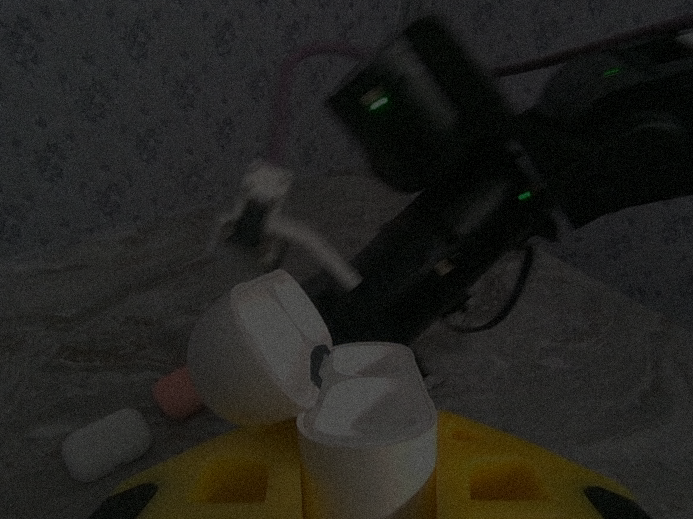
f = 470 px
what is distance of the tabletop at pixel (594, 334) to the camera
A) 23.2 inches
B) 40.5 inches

A)

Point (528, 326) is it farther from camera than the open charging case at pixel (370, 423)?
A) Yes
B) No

A)

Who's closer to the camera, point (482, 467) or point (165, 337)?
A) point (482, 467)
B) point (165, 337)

A)

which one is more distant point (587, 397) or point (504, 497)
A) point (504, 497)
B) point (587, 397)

B)

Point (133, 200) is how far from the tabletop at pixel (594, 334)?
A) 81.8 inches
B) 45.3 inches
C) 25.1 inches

C)

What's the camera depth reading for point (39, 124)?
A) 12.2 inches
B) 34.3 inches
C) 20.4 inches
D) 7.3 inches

C)

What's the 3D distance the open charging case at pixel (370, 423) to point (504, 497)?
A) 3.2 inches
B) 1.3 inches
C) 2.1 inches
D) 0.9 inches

D)

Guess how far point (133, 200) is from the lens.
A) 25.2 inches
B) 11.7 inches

A)

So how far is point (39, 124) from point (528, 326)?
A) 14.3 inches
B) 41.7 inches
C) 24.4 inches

C)

